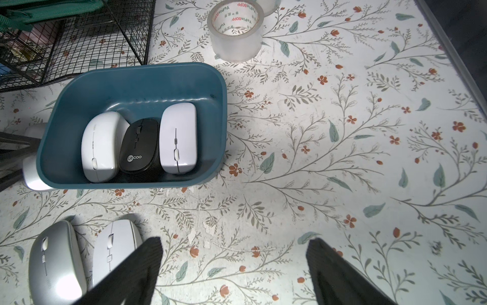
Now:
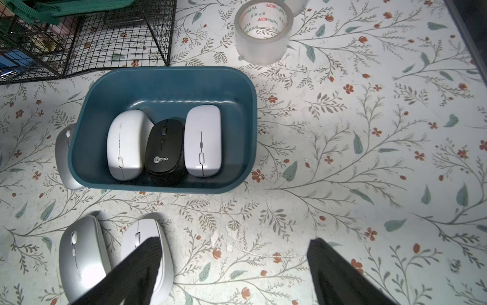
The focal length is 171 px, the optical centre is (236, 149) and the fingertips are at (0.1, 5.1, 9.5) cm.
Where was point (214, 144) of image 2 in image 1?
[189, 140]
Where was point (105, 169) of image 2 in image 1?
[80, 172]
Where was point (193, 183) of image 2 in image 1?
[170, 180]
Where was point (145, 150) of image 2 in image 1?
[120, 150]
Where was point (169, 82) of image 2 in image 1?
[145, 82]
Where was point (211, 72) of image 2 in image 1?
[184, 69]
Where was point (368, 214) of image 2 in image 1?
[346, 201]
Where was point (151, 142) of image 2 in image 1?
[125, 142]
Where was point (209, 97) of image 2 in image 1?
[185, 96]
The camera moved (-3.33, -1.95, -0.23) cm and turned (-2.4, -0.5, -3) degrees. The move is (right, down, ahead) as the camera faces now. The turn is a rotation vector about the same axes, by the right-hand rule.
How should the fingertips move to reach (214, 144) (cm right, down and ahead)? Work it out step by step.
Same point in image 1: (189, 140)
Lens distortion: small
Corrected for the turn = (189, 140) rotated by (2.4, 0.5, 3) degrees = (191, 130)
Parallax in x = 191 − 214 = -23 px
Pixels from centre = 191 − 236 = -45 px
Depth = (focal length × move right − pixels from centre × move ahead) ÷ parallax = (171 × (-3.33) − (-45) × (-0.23)) ÷ (-23) = (-569.43 − 10.35) ÷ (-23) = -579.78 ÷ (-23) = 25.2 cm
Right of the camera = (x − centre x) × depth ÷ focal length = (214 − 236) × 25.2 ÷ 171 = -3.2 cm
Down from the camera = (y − centre y) × depth ÷ focal length = (144 − 149) × 25.2 ÷ 171 = -0.7 cm
Offset = (right, down, depth) − fingertips = (-3.2, -0.7, 25.2) − (0.1, 5.1, 9.5) = (-3.3, -5.8, 15.7) cm
Would the fingertips close on that exact spot? no
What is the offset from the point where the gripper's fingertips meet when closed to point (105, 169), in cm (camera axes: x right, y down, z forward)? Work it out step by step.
Same point in image 1: (80, 172)
Lens distortion: small
Corrected for the turn = (80, 172) rotated by (2.4, 0.5, 3) degrees = (82, 157)
Parallax in x = 82 − 105 = -23 px
Pixels from centre = 82 − 236 = -154 px
Depth = (focal length × move right − pixels from centre × move ahead) ÷ parallax = (171 × (-3.33) − (-154) × (-0.23)) ÷ (-23) = (-569.43 − 35.42) ÷ (-23) = -604.85 ÷ (-23) = 26.3 cm
Right of the camera ≈ -20.1 cm
Down from the camera ≈ 2.9 cm
Offset = (right, down, depth) − fingertips = (-20.1, 2.9, 26.3) − (0.1, 5.1, 9.5) = (-20.2, -2.2, 16.8) cm
Would the fingertips close on that exact spot? no
